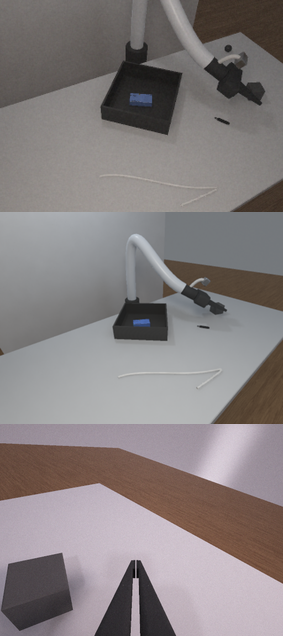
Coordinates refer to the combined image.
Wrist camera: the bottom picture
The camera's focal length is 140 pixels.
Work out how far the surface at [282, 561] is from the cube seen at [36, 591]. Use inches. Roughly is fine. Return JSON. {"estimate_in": 83}
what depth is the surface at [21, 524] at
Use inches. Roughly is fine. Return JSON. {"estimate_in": 9}
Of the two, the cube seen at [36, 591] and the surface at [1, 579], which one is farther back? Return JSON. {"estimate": "surface at [1, 579]"}
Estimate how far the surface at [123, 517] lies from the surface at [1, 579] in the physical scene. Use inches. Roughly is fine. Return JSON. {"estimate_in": 9}
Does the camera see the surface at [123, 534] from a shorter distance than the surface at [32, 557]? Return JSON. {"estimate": false}
